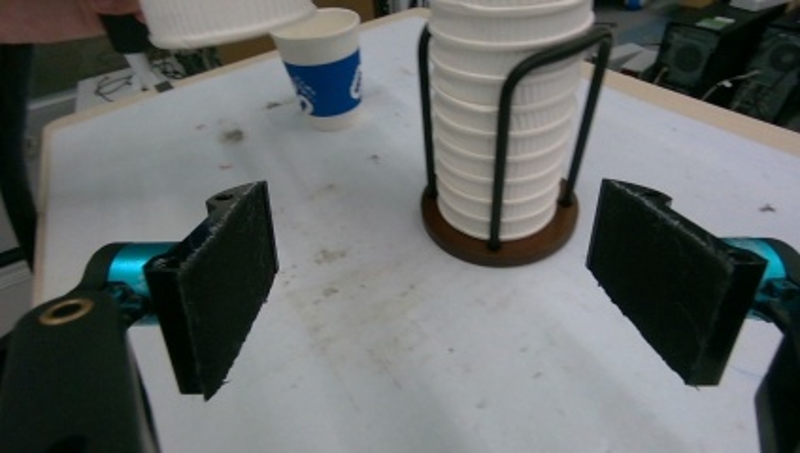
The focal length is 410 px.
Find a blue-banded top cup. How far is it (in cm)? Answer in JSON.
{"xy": [317, 42], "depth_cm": 33.3}
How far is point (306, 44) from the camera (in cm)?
33.5
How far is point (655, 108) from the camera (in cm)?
37.4
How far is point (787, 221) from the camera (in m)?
0.259
